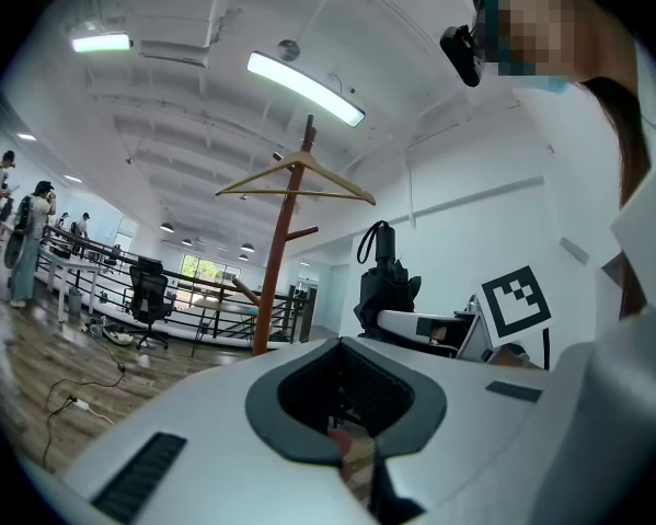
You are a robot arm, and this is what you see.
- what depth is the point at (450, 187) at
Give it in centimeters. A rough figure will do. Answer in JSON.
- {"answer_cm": 127}
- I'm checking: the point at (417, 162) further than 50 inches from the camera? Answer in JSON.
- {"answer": true}
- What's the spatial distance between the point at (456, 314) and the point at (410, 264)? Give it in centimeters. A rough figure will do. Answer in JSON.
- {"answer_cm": 157}
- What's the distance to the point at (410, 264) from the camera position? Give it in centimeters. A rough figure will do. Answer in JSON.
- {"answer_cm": 154}
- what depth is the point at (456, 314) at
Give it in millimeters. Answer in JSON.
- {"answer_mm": 130}
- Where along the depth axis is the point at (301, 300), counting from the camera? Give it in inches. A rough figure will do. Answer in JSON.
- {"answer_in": 123}
